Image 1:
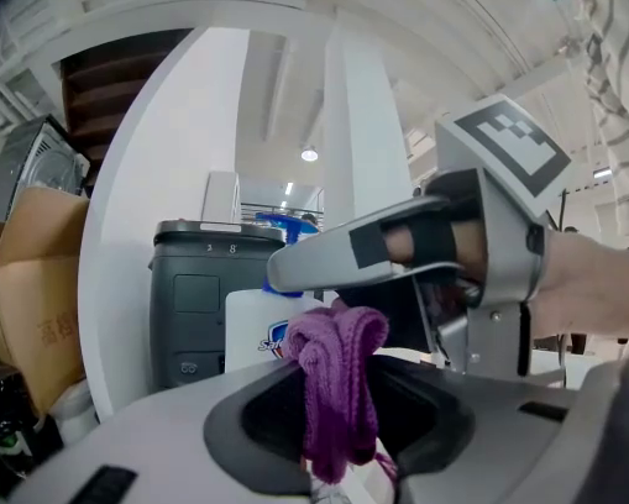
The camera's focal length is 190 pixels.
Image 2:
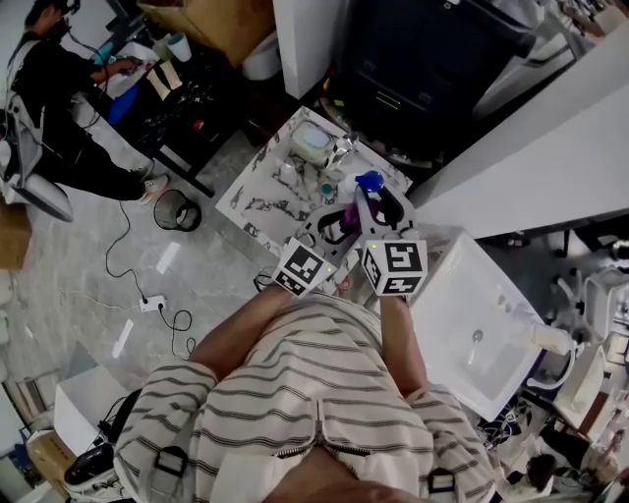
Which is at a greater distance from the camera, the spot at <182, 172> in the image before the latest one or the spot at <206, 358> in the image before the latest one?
the spot at <182, 172> in the image before the latest one

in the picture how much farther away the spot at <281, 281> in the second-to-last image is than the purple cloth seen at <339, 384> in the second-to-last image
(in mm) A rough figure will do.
Depth difference is 37 millimeters.

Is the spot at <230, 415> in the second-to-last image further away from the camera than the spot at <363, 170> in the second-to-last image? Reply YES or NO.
NO

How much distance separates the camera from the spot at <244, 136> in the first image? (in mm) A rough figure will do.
Somewhere near 4807 millimeters.

